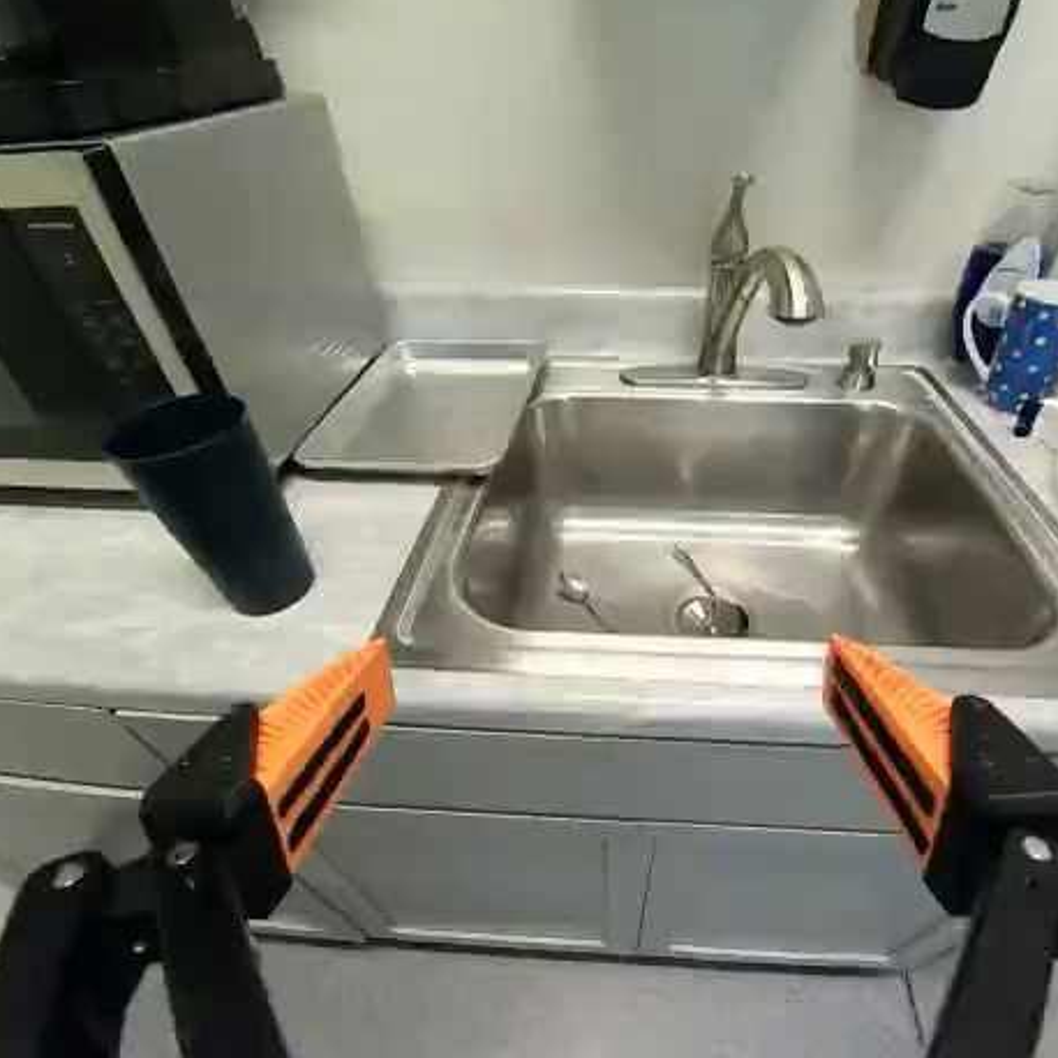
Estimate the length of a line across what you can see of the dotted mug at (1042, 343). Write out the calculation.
Actual span ≈ 12.9 cm
Opposite edges: (1024, 283), (1055, 385)
Span in the image = sqrt((1055 - 1024)^2 + (385 - 283)^2) = 107 px
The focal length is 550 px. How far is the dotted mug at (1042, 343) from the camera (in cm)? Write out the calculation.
Distance = focal length * actual span / span in the image = 550 * 12.9 / 107 = 66.3 cm
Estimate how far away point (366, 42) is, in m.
0.647
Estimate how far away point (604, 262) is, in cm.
80.0
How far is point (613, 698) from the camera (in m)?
0.424
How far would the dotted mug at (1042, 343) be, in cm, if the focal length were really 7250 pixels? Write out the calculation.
Distance = focal length * actual span / span in the image = 7250 * 12.9 / 107 = 874.1 cm
